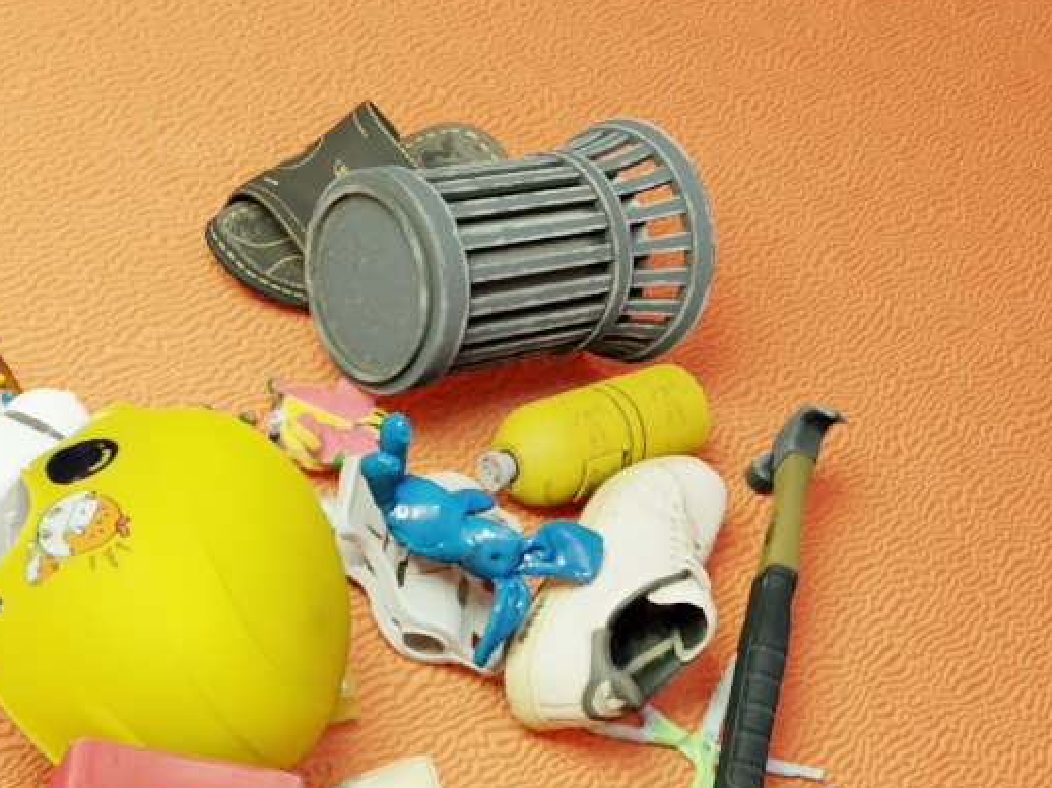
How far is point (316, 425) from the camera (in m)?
1.17
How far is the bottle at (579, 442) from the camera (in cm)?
124.0
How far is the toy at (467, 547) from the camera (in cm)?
109.9
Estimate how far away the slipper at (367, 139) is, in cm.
128.5
